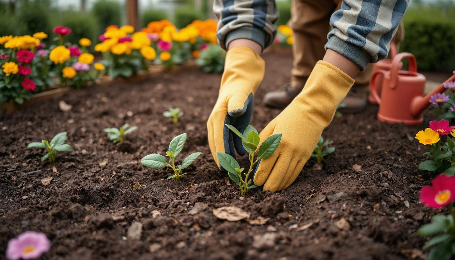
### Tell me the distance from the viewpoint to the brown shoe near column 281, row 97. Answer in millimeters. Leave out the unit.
1370

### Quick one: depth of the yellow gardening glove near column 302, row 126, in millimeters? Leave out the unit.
897

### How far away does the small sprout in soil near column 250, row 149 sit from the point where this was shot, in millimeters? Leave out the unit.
878

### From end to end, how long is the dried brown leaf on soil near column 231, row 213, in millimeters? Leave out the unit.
65

